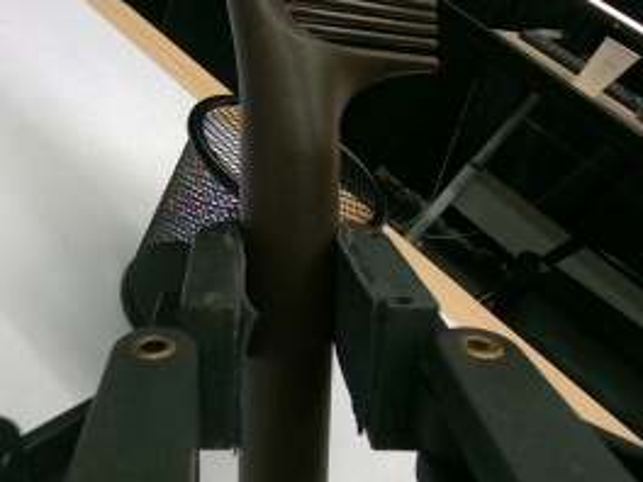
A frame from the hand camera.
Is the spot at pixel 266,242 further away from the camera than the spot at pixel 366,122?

Nope

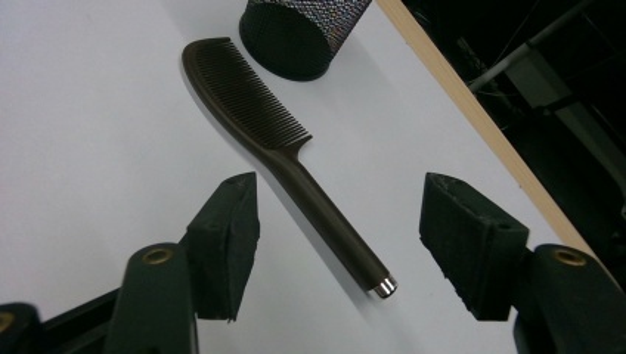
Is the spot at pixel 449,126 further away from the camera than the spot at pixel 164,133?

Yep

